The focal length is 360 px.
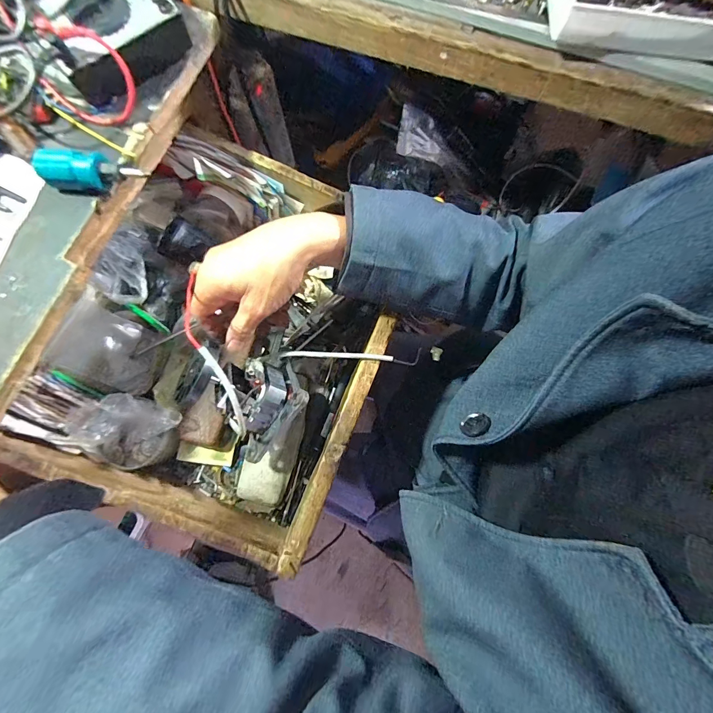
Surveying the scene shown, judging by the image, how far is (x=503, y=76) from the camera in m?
0.33

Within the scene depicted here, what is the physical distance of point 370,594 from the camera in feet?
3.08

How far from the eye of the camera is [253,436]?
15.32 inches

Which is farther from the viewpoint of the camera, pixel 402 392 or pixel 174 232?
pixel 402 392

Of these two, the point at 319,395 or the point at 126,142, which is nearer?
the point at 126,142

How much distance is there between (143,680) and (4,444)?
11.78 inches

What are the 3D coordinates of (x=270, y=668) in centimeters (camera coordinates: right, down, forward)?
(-4.7, 16.8, 19.5)

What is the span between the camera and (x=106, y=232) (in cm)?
36.0

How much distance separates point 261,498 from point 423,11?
0.51m

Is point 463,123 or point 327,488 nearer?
point 327,488

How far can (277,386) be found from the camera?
1.220 feet

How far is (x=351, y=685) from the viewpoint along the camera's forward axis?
0.669ft

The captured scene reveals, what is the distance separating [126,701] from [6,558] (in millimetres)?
90

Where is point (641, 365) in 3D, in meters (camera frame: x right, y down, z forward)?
(0.165, 0.005, 0.210)

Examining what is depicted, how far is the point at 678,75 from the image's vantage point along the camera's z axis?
0.31 m

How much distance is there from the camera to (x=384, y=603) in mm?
931

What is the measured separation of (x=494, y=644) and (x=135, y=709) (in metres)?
0.18

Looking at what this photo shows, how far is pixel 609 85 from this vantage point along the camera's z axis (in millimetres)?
317

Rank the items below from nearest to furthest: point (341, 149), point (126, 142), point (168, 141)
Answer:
point (126, 142) → point (168, 141) → point (341, 149)

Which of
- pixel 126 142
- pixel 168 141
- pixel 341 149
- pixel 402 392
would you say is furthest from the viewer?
pixel 341 149

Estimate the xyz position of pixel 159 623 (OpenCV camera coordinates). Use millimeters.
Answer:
(-104, 141, 191)

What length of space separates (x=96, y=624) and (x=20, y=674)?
0.03m

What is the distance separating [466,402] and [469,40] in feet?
1.06
